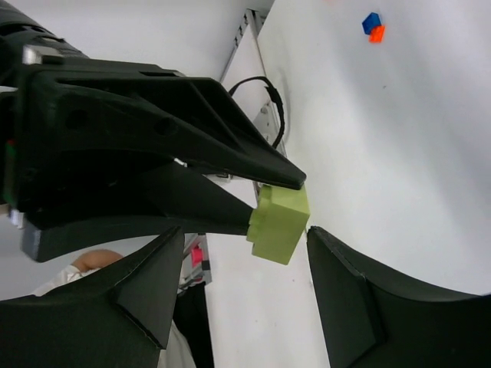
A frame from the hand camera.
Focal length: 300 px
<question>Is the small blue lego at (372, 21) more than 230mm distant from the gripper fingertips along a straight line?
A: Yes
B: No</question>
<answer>A</answer>
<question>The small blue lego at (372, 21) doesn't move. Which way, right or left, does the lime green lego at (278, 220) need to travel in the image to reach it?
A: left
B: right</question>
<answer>B</answer>
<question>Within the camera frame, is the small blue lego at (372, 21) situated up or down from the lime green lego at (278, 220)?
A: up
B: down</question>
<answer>A</answer>
